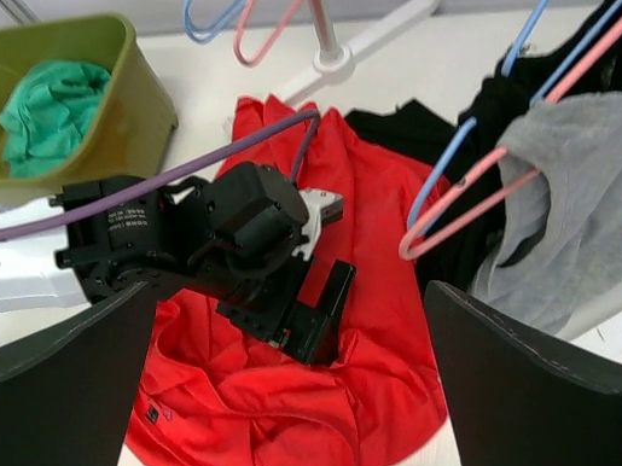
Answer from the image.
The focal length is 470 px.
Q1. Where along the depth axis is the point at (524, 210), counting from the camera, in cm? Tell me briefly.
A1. From where the picture was taken, the point at (524, 210) is about 32.1 cm away.

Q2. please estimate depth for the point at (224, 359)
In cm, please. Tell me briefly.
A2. Along the camera's viewing axis, the point at (224, 359) is 53.3 cm out.

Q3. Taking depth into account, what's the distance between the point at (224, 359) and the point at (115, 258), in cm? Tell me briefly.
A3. distance from the point at (224, 359) to the point at (115, 258) is roughly 27.0 cm

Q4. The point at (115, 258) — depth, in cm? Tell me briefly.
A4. The z-distance from the camera to the point at (115, 258) is 29.6 cm.

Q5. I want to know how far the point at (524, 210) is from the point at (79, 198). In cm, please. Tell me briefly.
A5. Going straight from the point at (524, 210) to the point at (79, 198) covers 29.9 cm.

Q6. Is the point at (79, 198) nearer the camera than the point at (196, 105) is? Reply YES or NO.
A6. YES

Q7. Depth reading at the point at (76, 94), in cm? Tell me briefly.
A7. The z-distance from the camera to the point at (76, 94) is 65.9 cm.

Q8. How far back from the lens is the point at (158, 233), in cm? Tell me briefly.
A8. The z-distance from the camera to the point at (158, 233) is 31.8 cm.

